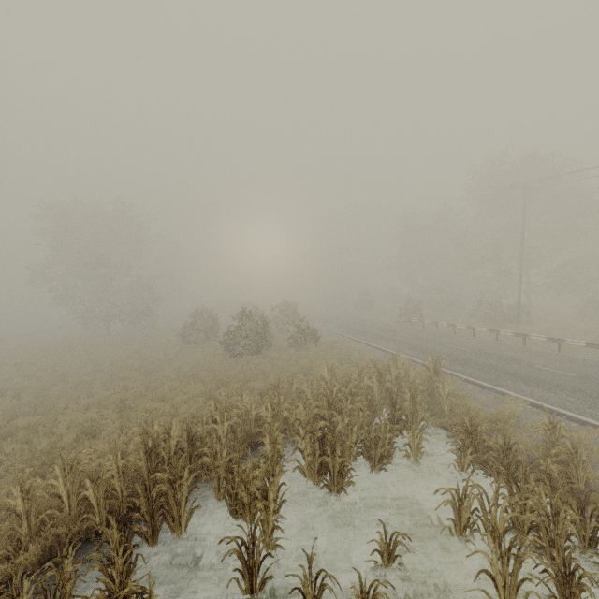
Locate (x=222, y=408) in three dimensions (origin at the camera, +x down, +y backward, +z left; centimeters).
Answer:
(350, -960, 248)

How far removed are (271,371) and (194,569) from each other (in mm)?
11248

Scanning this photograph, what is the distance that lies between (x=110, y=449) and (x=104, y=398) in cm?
574

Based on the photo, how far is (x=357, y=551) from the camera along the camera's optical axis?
20.7 feet

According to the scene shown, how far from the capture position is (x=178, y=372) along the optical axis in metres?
19.6

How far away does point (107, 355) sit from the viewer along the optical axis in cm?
2566

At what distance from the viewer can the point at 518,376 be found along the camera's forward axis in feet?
43.8

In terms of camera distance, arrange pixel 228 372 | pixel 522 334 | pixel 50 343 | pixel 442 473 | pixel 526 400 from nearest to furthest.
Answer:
pixel 442 473 < pixel 526 400 < pixel 228 372 < pixel 522 334 < pixel 50 343

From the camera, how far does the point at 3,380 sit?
68.0 ft

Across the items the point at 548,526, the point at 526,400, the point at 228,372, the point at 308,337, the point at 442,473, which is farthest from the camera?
the point at 308,337

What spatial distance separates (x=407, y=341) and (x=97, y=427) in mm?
19385

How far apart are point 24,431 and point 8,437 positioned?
1.51 metres

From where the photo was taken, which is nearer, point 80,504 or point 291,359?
point 80,504

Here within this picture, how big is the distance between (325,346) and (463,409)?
13.5 m

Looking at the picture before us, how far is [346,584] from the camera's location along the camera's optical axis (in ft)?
18.5

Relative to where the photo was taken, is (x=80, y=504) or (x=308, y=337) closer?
(x=80, y=504)

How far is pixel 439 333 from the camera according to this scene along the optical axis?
2477cm

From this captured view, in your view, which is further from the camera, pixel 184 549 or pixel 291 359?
pixel 291 359

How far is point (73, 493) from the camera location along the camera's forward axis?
6723 millimetres

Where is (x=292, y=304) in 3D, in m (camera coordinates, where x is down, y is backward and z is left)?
(0.56, -32.56, 0.76)

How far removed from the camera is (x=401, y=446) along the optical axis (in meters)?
9.82
